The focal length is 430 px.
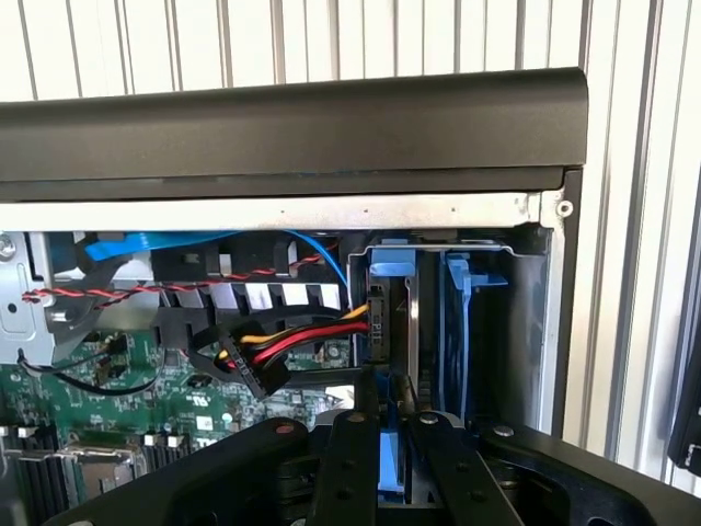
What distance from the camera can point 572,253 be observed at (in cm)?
13.6

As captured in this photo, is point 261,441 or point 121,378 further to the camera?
point 121,378

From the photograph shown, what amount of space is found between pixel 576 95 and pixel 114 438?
1.352 ft

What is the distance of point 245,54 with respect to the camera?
31.2 cm

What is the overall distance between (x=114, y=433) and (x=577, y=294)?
0.39m

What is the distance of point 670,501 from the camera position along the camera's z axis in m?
0.07

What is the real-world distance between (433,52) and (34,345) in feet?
1.04

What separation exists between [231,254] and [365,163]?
0.357 ft

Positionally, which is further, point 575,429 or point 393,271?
point 575,429

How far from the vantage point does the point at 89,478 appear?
0.38 m

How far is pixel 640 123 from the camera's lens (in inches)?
10.98

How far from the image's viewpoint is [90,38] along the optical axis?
32.7cm

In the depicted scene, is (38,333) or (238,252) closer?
(238,252)

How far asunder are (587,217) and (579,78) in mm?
193

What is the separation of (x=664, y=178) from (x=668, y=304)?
0.09m

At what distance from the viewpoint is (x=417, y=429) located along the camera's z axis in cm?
10.3

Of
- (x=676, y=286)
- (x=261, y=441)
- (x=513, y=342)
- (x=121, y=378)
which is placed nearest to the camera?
(x=261, y=441)

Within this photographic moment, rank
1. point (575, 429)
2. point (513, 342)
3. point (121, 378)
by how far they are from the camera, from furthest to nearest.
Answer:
point (121, 378)
point (575, 429)
point (513, 342)

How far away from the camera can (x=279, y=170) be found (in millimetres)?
143

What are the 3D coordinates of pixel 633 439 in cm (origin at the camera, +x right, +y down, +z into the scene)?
(21.2, 12.9, 31.9)

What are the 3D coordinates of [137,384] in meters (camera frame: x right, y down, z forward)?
(-0.175, 0.096, 0.352)

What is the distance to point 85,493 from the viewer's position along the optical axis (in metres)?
0.38

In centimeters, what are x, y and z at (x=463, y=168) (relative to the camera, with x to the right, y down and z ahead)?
(3.6, -3.1, 13.5)
